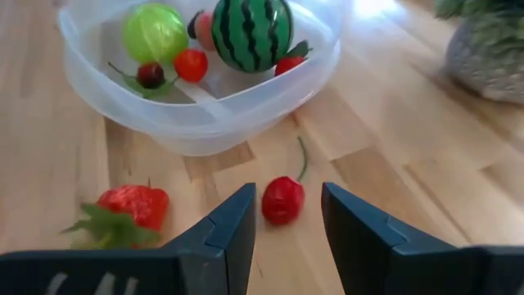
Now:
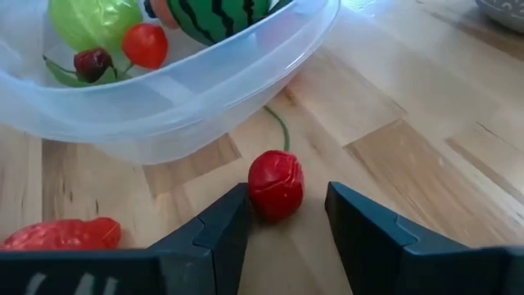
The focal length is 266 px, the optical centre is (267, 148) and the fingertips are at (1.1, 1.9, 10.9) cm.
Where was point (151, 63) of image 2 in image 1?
[193, 78]
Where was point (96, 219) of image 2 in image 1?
[155, 189]
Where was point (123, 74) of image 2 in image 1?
[171, 84]
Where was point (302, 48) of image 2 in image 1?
[311, 90]
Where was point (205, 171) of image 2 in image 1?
[228, 166]
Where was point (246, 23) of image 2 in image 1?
[269, 61]
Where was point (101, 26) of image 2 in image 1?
[161, 47]
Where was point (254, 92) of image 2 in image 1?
[272, 117]
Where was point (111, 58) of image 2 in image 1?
[163, 71]
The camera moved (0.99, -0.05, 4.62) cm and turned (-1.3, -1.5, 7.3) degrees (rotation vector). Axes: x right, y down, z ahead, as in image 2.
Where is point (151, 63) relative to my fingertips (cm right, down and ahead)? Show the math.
Match in image 1: (193, 78)
Lens distortion: small
Without the rotation = (193, 78) rotated by (1.3, 1.5, -7.3) degrees = (191, 82)
Disparity in x = 191 - 151 = 40 px
Pixels from centre = 191 - 267 = -76 px
Depth = (focal length * move right - pixels from centre * move ahead) / disparity = (266 * 0.99 - (-76) * 4.62) / 40 = (263.34 - (-351.12)) / 40 = 614.46 / 40 = 15.4 cm
Right of the camera = (x - centre x) * depth / focal length = (151 - 267) * 15.4 / 266 = -6.7 cm
Down from the camera = (y - centre y) * depth / focal length = (63 - 148) * 15.4 / 266 = -4.9 cm
Offset = (right, down, depth) - fingertips = (-6.7, -4.9, 15.4) - (1.1, 1.9, 10.9) = (-7.8, -6.8, 4.5) cm
Would the fingertips close on that exact spot? no
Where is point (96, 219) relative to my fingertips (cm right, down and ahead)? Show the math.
Match in image 1: (155, 189)
Lens distortion: small
Without the rotation = (155, 189) rotated by (1.3, 1.5, -7.3) degrees = (169, 196)
Disparity in x = 169 - 96 = 73 px
Pixels from centre = 169 - 267 = -98 px
Depth = (focal length * move right - pixels from centre * move ahead) / disparity = (266 * 0.99 - (-98) * 4.62) / 73 = (263.34 - (-452.76)) / 73 = 716.1 / 73 = 9.8 cm
Right of the camera = (x - centre x) * depth / focal length = (96 - 267) * 9.8 / 266 = -6.3 cm
Down from the camera = (y - centre y) * depth / focal length = (219 - 148) * 9.8 / 266 = 2.6 cm
Offset = (right, down, depth) - fingertips = (-6.3, 2.6, 9.8) - (1.1, 1.9, 10.9) = (-7.4, 0.7, -1.1) cm
Would the fingertips close on that exact spot? no
